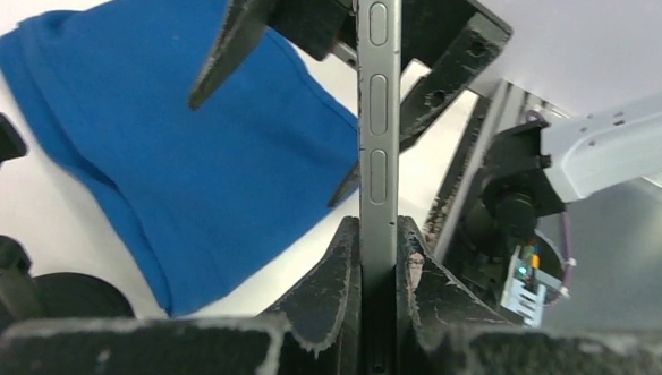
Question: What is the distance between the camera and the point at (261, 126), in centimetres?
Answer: 53.0 centimetres

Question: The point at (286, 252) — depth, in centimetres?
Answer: 47.6 centimetres

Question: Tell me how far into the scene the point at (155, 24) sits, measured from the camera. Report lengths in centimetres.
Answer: 54.7 centimetres

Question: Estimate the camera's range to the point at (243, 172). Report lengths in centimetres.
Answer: 49.4 centimetres

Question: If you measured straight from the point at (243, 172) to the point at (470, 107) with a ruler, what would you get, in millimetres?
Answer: 347 millimetres

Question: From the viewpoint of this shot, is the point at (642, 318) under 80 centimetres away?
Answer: yep

